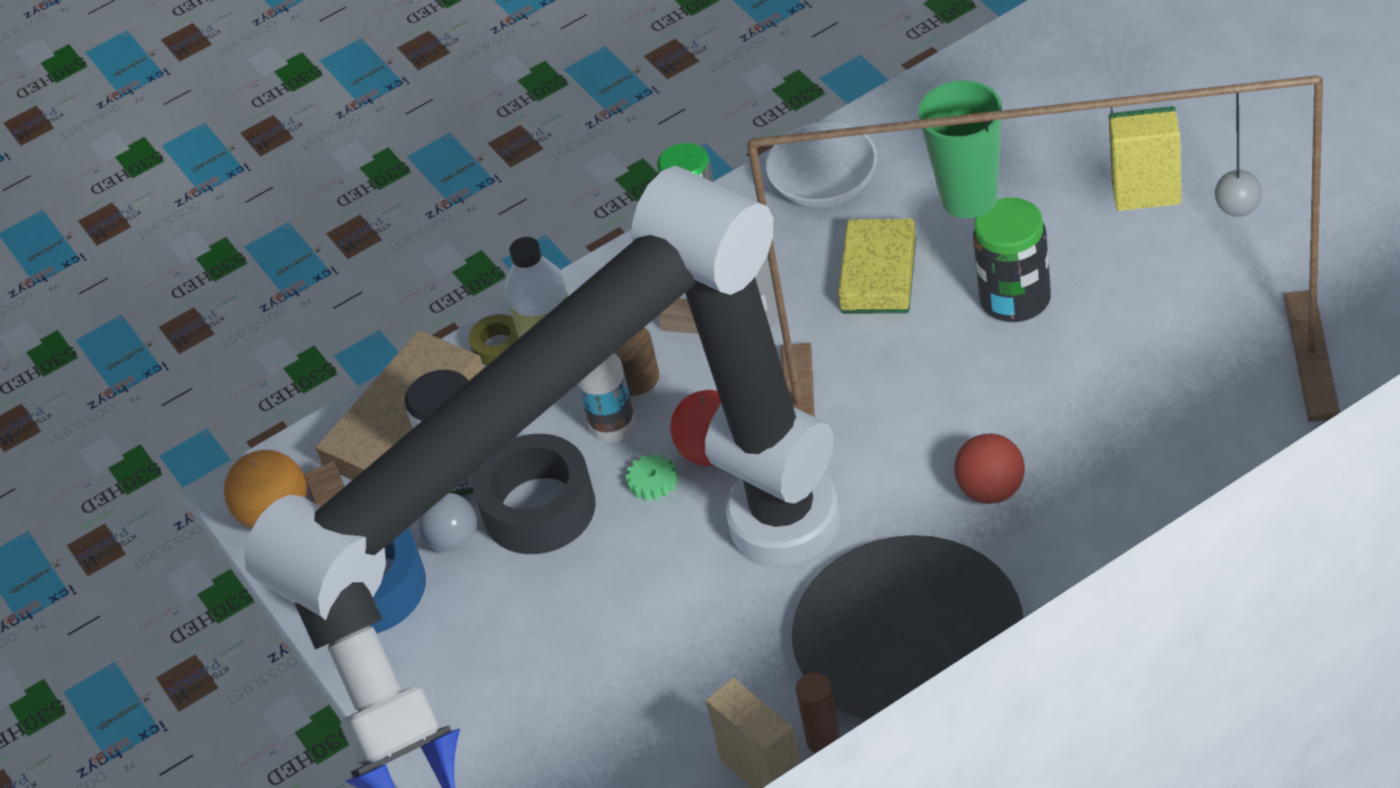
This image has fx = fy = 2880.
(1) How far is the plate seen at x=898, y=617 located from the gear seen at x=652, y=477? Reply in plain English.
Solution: About 0.30 m, straight-line.
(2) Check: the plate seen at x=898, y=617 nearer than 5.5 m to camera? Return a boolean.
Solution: True
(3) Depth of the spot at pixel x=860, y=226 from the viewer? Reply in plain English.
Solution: Depth: 2.94 m.
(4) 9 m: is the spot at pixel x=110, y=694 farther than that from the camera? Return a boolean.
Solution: False
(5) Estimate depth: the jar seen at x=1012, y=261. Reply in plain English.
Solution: Approximately 2.79 m.
